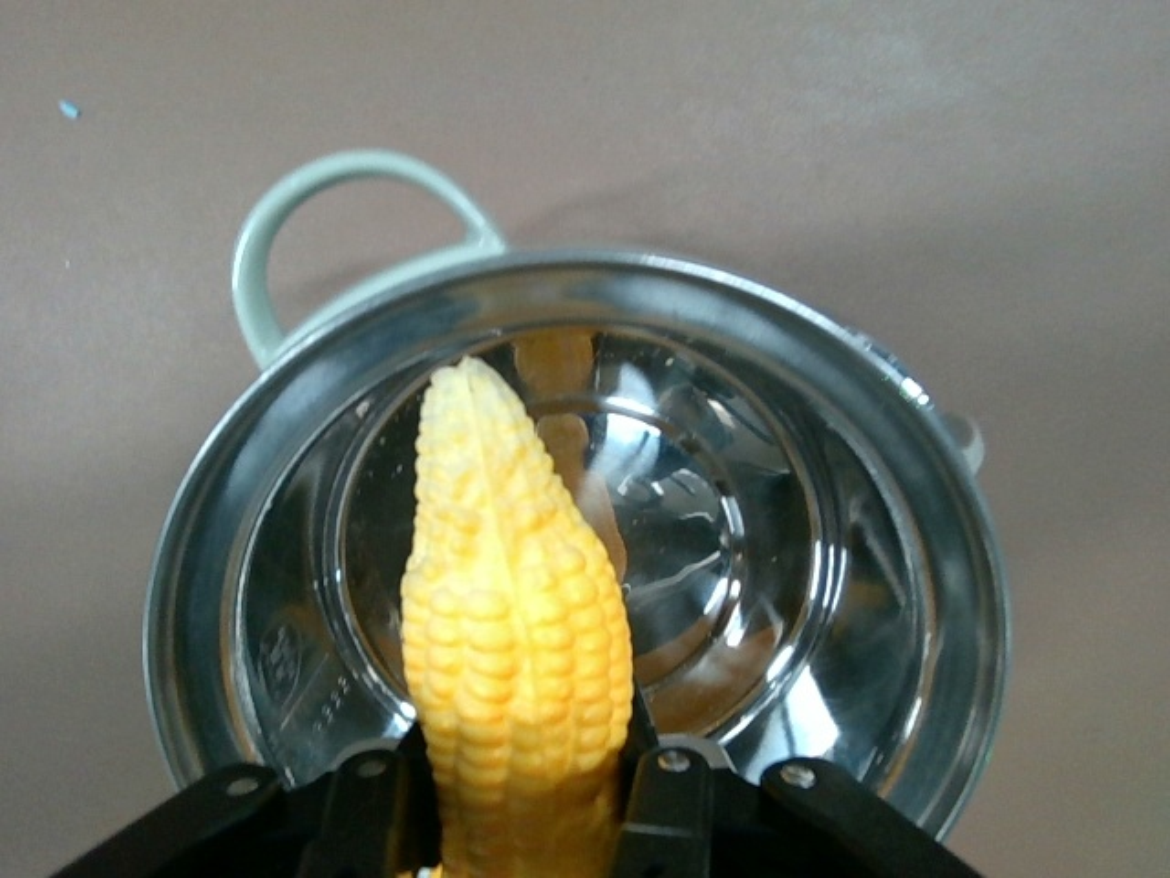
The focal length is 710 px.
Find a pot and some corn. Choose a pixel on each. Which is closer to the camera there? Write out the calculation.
Pot: at (781, 485), depth ≈ 25.8 cm
Corn: at (518, 659), depth ≈ 11.2 cm
Comparison: 11.2 < 25.8
Closer to the camera: corn
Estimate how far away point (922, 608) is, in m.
0.199
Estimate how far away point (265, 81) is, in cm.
27.2
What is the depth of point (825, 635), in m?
0.245
